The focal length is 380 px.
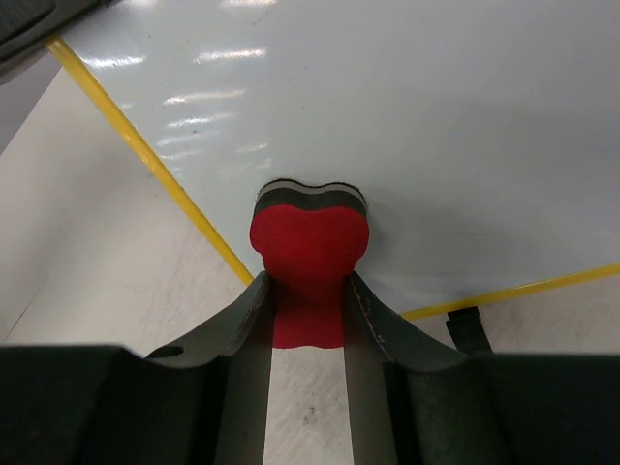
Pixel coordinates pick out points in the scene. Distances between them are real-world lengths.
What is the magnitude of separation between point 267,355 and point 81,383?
0.281ft

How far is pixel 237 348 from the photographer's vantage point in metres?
0.076

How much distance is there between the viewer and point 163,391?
4.5 centimetres

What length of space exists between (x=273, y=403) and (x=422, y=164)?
0.501ft

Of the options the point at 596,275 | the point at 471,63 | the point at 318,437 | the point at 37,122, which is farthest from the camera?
the point at 37,122

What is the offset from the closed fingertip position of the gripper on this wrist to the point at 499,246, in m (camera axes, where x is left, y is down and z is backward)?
(-0.076, -0.014, 0.000)

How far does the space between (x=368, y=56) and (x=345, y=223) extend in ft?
0.165

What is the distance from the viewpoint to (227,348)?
0.077m

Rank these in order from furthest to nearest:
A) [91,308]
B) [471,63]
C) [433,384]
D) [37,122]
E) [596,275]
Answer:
[37,122]
[91,308]
[596,275]
[471,63]
[433,384]

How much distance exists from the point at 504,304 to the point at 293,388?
116mm

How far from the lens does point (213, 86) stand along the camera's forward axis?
113mm

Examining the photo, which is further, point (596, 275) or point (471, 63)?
point (596, 275)

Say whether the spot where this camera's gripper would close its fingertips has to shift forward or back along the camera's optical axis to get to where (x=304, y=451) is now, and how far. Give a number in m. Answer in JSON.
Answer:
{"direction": "forward", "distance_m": 0.044}

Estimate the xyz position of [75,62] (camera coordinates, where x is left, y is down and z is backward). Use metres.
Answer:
(0.068, -0.050, -0.107)

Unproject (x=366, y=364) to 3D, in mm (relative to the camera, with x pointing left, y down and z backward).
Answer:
(-12, 27, -79)

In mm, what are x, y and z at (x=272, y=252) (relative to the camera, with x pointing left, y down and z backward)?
(13, 5, -128)

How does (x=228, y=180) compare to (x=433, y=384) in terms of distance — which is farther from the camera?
(x=228, y=180)

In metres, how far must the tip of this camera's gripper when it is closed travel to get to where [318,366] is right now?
0.075

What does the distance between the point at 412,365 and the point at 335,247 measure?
6.8 centimetres

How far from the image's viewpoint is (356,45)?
4.20 inches

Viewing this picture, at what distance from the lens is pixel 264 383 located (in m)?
0.109

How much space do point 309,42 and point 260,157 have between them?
0.039m

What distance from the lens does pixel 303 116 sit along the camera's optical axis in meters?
0.119

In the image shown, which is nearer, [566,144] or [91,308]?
[566,144]

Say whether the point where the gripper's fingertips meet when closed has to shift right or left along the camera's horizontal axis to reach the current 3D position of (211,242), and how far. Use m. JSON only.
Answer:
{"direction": "left", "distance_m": 0.037}

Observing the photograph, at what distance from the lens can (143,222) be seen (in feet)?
0.969

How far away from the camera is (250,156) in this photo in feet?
0.416
